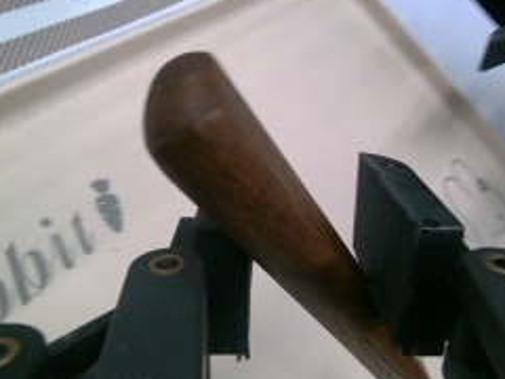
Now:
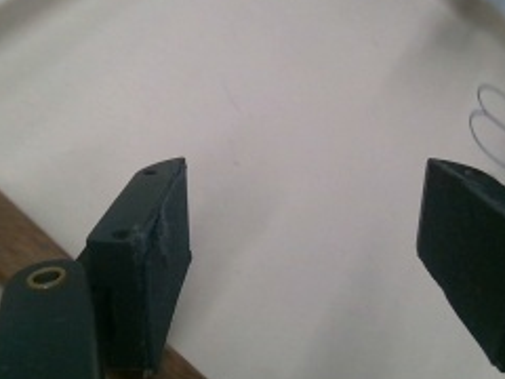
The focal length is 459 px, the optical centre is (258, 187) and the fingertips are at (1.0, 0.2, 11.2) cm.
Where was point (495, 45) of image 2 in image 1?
[469, 133]
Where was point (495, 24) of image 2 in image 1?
[471, 117]
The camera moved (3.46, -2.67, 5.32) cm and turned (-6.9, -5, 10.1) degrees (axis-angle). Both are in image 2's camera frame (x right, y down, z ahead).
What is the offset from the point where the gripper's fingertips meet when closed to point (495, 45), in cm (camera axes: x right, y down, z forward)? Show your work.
Match in image 1: (469, 133)
Lens distortion: small, but there's too little parallax to triangulate reliably
Estimated depth ≈ 25.1 cm
Right of the camera ≈ 13.1 cm
Down from the camera ≈ -7.9 cm
From the fingertips = (right, down, depth) − fingertips = (13.1, -7.9, 25.1) − (1.0, 0.2, 11.2) = (12.1, -8.1, 13.9) cm
Between the fingers? no
